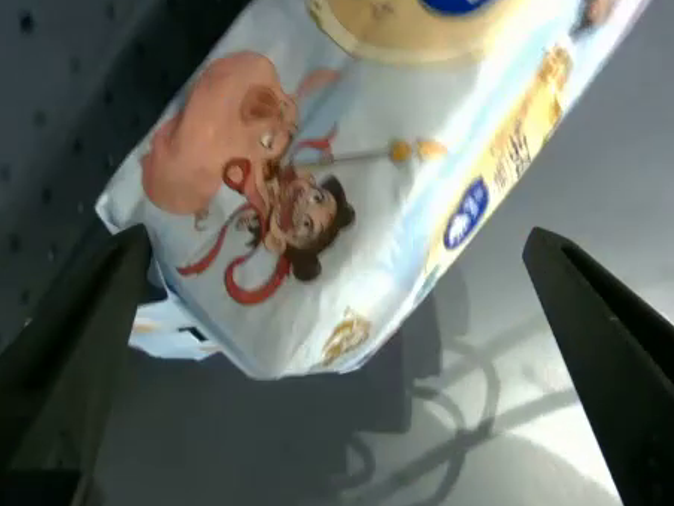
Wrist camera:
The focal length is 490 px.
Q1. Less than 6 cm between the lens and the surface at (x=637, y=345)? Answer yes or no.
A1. no

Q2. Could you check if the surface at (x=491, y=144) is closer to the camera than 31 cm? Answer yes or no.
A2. yes

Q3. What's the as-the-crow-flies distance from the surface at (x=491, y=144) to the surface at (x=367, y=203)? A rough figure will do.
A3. 4 cm

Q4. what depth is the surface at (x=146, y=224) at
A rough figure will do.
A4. 13 cm

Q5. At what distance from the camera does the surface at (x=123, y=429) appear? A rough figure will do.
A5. 24 cm

